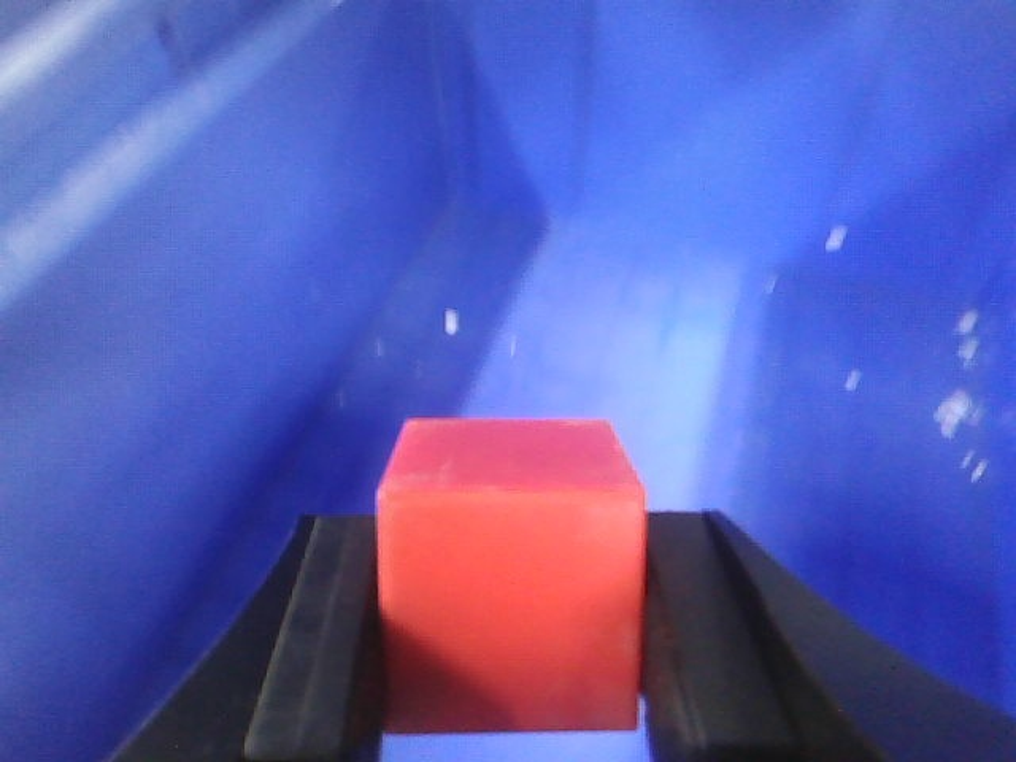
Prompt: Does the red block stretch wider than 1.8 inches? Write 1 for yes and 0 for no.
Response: 0

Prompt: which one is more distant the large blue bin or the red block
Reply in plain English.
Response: Checking the large blue bin against the red block, the farther from the camera turns out to be the large blue bin.

